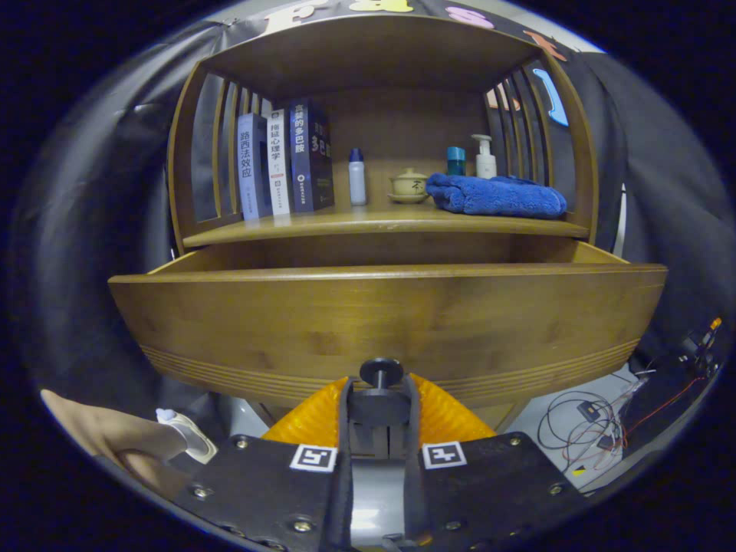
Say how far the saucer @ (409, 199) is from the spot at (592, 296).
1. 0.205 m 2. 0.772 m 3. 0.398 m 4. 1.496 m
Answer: 3
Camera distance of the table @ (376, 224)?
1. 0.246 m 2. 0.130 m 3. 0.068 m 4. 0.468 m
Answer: 1
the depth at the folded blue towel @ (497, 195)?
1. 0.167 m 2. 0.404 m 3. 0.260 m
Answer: 3
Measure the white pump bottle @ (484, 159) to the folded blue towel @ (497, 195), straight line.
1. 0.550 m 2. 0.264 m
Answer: 2
